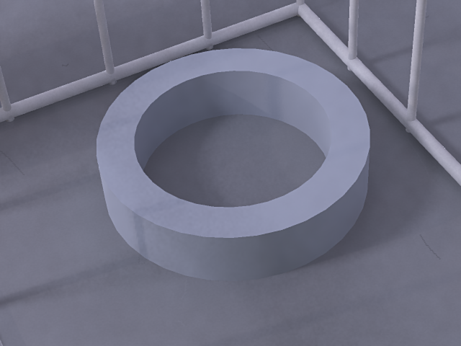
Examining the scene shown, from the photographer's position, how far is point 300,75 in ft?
1.418

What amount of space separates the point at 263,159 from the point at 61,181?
82mm

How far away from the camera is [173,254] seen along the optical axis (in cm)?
38.7

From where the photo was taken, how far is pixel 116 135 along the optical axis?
0.413 m

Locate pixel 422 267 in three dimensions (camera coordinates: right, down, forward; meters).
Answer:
(0.070, 0.035, 0.390)

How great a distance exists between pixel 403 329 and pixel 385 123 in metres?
0.105

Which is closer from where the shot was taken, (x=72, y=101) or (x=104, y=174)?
(x=104, y=174)

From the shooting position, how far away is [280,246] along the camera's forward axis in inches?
14.97

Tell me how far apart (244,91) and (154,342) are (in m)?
0.121

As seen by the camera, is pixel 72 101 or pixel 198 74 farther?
pixel 72 101

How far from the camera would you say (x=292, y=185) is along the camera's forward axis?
1.386 feet

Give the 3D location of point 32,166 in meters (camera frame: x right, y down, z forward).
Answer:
(-0.081, -0.003, 0.438)

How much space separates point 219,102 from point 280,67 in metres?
0.031

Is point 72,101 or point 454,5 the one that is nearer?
point 72,101

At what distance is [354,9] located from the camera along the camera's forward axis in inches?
17.55

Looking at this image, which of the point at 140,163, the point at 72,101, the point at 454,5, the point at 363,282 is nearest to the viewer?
the point at 363,282

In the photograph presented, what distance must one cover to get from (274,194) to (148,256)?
57 millimetres

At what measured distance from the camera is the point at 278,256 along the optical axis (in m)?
0.384

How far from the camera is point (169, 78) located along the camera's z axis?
17.14 inches

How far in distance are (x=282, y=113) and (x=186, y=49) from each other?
6.1cm

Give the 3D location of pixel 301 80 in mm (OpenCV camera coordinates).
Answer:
(29, -37, 430)

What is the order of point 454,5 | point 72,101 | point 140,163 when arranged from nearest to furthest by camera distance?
point 140,163 < point 72,101 < point 454,5

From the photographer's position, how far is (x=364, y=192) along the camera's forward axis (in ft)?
1.334
